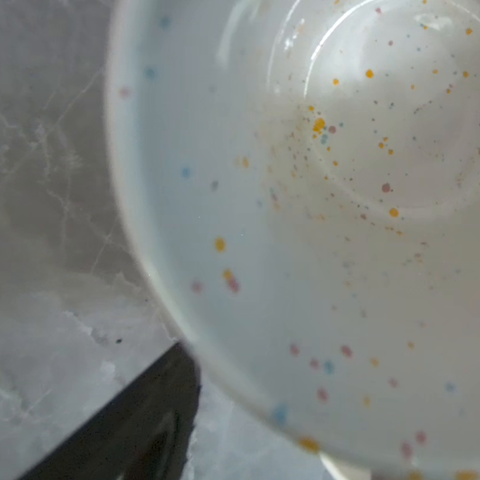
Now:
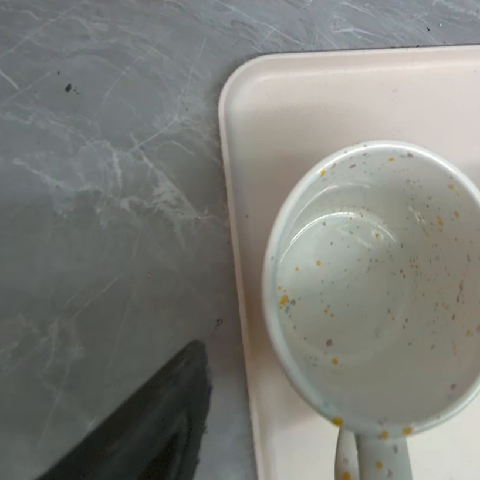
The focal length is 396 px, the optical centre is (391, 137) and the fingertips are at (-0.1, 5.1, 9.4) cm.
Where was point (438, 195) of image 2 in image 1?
out of view
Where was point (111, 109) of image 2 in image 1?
out of view
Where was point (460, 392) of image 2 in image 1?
out of view
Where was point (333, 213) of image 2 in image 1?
out of view
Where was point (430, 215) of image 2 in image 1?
out of view
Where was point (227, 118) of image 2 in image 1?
out of view
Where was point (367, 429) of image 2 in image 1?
[383, 465]
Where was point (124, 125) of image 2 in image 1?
out of view
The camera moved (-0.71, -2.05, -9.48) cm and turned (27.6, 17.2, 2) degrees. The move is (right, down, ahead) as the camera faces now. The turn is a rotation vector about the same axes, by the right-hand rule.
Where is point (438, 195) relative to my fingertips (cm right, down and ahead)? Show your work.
In image 1: out of view, so can't triangulate
Estimated depth ≈ 17.0 cm
Right of the camera ≈ 2.0 cm
Down from the camera ≈ 2.3 cm
Offset = (right, down, depth) - fingertips = (2.0, 2.3, 17.0) - (-0.1, 5.1, 9.4) = (2.1, -2.8, 7.6) cm
Between the fingers? no
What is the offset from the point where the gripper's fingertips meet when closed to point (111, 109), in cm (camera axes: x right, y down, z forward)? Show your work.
In image 1: out of view, so can't triangulate
Estimated depth ≈ 21.3 cm
Right of the camera = (x - centre x) × depth / focal length = (111 - 391) × 21.3 / 396 = -15.1 cm
Down from the camera = (y - centre y) × depth / focal length = (109 - 137) × 21.3 / 396 = -1.5 cm
Offset = (right, down, depth) - fingertips = (-15.1, -1.5, 21.3) - (-0.1, 5.1, 9.4) = (-15.0, -6.6, 11.9) cm
Between the fingers? no
